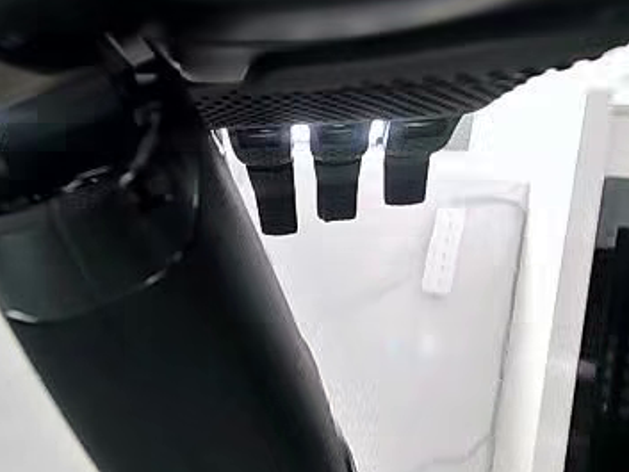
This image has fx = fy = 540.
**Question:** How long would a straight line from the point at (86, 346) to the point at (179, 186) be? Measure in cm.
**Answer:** I'd say 2 cm.

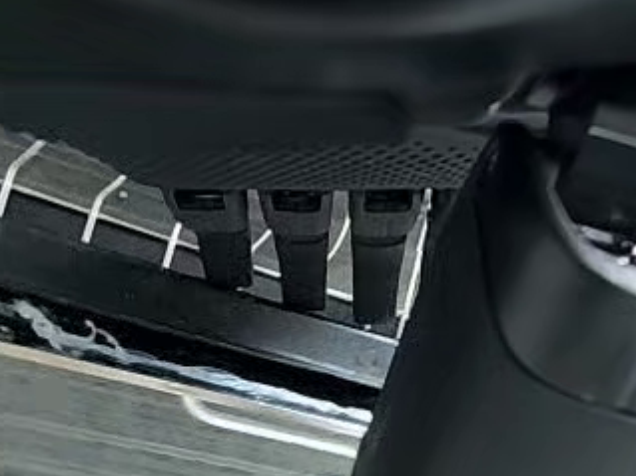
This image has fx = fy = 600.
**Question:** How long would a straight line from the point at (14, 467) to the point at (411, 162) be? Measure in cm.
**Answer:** I'd say 69 cm.

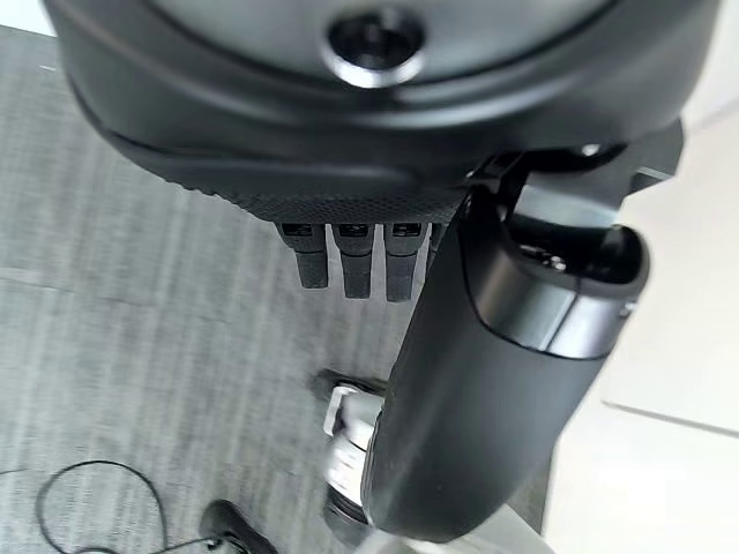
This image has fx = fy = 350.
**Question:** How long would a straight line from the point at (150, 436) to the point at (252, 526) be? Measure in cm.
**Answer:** I'd say 22 cm.

